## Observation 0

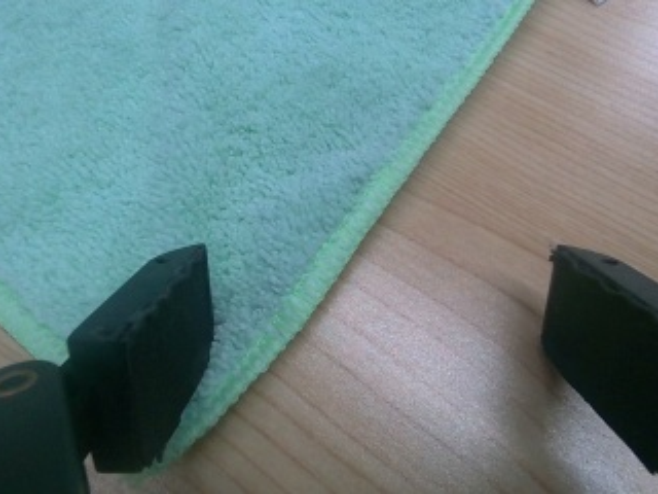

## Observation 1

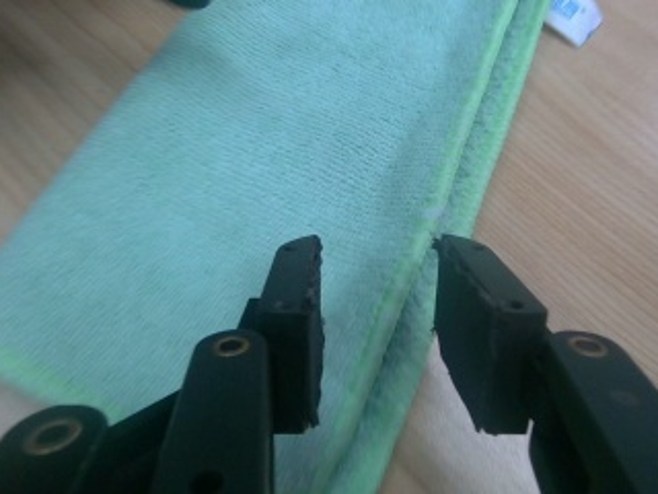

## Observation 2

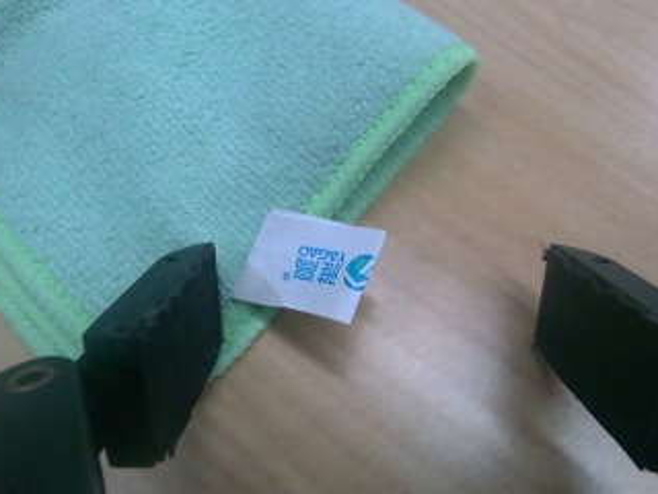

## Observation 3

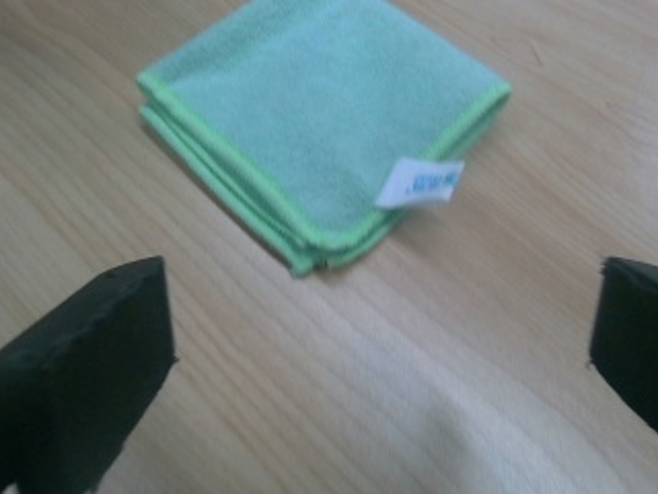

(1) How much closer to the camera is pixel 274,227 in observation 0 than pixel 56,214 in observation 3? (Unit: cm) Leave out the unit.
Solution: 7.6
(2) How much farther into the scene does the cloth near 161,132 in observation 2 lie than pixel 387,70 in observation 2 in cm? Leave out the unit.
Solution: 2.1
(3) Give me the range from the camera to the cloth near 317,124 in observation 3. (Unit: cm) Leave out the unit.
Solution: 20.0
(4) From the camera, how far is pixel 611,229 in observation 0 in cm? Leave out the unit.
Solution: 11.3
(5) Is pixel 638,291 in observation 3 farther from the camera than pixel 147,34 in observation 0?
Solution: no
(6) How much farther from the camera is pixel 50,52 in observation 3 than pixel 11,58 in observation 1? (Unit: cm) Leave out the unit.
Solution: 6.0
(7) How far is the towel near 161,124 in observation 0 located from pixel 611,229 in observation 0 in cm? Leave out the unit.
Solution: 12.8
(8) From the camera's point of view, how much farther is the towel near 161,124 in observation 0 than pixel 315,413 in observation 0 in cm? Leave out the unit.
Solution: 3.6
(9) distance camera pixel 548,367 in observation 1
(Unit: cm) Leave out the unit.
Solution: 6.6
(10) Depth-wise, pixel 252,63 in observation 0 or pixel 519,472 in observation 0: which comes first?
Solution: pixel 519,472 in observation 0
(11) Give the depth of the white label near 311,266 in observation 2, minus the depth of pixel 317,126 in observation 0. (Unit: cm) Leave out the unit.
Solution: -4.1
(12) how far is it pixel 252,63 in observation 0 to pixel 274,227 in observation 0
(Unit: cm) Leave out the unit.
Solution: 6.0
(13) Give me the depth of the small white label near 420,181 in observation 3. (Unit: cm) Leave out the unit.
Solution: 17.6
